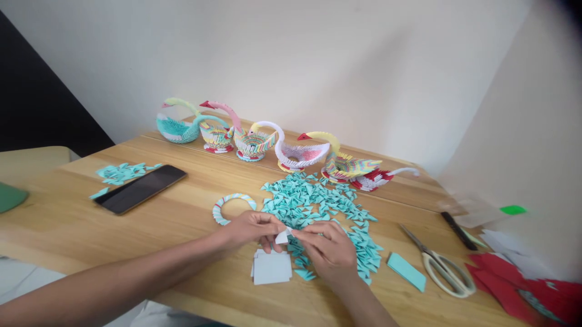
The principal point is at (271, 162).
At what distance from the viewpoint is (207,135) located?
44.9 cm

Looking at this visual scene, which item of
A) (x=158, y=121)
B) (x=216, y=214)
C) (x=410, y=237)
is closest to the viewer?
(x=216, y=214)

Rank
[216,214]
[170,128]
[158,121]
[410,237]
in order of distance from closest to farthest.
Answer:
[216,214] < [410,237] < [158,121] < [170,128]

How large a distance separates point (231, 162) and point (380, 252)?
1.608 ft

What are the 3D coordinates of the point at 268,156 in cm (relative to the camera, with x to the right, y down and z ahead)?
(-1.2, -3.0, 52.7)

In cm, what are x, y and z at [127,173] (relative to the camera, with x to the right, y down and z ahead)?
(-36.4, 3.5, 36.1)

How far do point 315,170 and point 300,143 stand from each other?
22.1cm

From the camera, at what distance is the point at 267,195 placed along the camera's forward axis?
38.6cm

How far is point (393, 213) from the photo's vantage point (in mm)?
426

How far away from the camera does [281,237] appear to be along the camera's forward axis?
0.782 feet

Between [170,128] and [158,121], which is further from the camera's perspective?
[170,128]

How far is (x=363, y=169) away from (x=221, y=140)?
0.46 metres

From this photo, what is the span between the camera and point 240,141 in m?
0.44

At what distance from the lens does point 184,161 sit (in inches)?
17.45

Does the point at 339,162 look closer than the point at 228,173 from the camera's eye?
No

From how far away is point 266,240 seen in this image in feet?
0.81

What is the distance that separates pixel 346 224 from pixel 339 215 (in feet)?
0.09

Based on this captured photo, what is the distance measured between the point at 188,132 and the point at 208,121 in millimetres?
87

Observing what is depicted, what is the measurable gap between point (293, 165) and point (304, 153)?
0.09 m

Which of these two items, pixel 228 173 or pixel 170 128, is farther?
pixel 170 128

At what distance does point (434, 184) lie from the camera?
1.977 ft

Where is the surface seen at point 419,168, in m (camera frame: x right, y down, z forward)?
(0.762, 0.037, 0.738)

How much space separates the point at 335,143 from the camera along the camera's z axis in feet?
1.31
